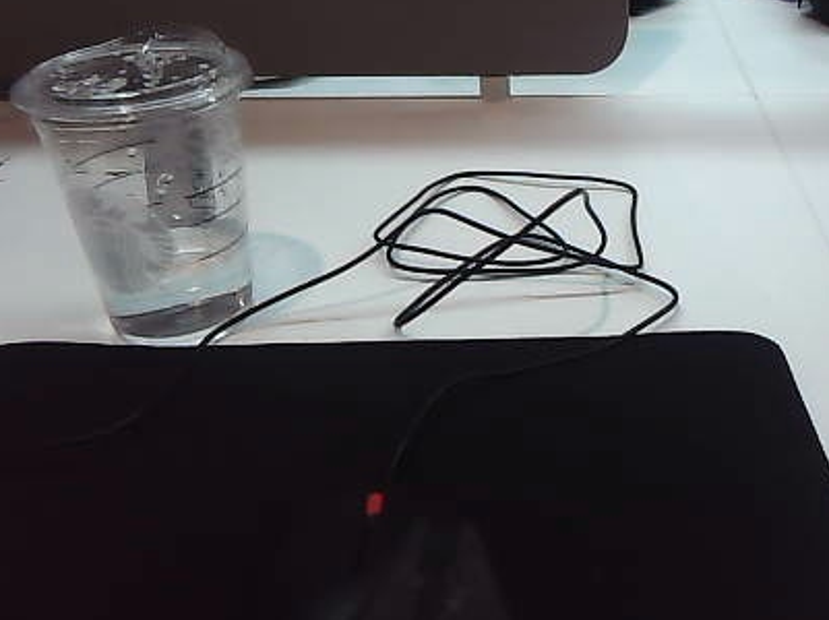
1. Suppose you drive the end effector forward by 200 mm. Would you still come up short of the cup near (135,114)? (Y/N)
Y
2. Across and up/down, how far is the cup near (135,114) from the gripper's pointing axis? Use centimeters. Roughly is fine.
15 cm left / 8 cm down
